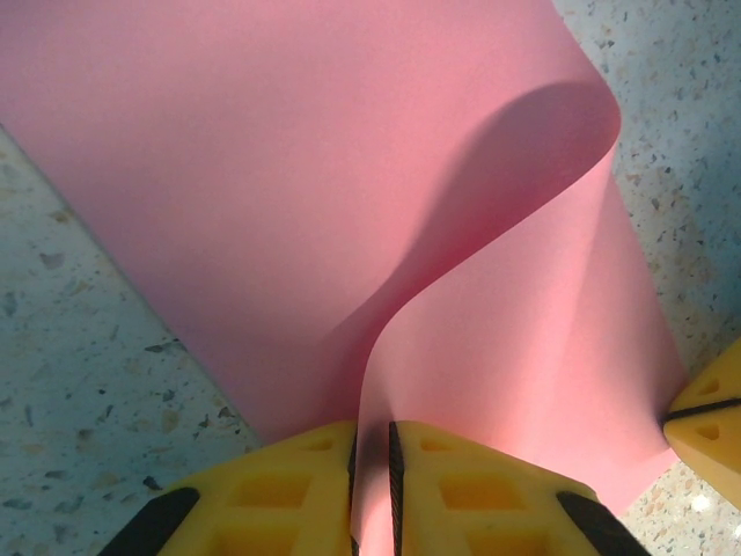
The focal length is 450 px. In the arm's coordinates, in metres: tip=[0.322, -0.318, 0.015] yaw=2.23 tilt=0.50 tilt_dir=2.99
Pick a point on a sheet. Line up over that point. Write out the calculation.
Sheet: pixel (290, 174)
Going straight down, the gripper lands at: (375, 441)
Gap right in the picture ~ -0.016 m
Gap up in the picture ~ 0.054 m
Picture right, in the arm's axes = (cos(yaw), sin(yaw)) = (cos(2.23), sin(2.23)) = (-0.612, 0.790)
Picture up, in the arm's axes = (-sin(yaw), cos(yaw)) = (-0.790, -0.612)
Move = gap right * picture right + gap up * picture up = -0.016 * (-0.612, 0.790) + 0.054 * (-0.790, -0.612) = (-0.033, -0.046) m
Target = tip + move = (0.322, -0.318) + (-0.033, -0.046) = (0.289, -0.364) m
Distance to move = sqrt((-0.033)**2 + (-0.046)**2) = 0.057 m
Already lined up (within 0.02 m)? 0.057 >= 0.02, so no
